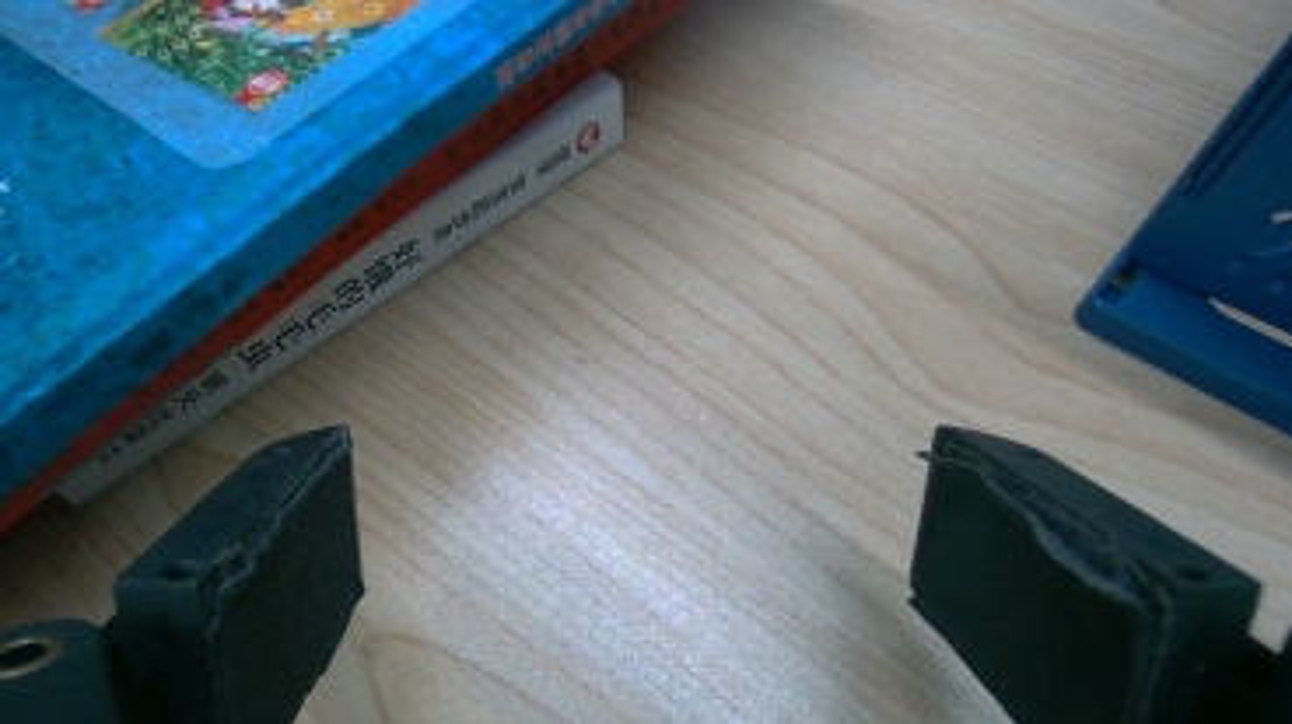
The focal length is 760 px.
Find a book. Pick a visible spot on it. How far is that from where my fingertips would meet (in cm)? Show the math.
Where the fingertips would meet: pixel (632, 464), depth ≈ 11.2 cm
Book: pixel (575, 131), depth ≈ 15.4 cm
Forward = object depth − fingertip depth = 15.4 − 11.2 = 4.2 cm
Right of the fingertips ≈ -0.8 cm
Down from the fingertips ≈ -6.5 cm
Total distance = √(forward² + right² + down²) = √(4.2² + (-0.8)² + (-6.5)²) = 7.8 cm
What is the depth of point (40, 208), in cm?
10.0
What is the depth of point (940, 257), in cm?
14.5
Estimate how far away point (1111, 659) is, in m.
0.06
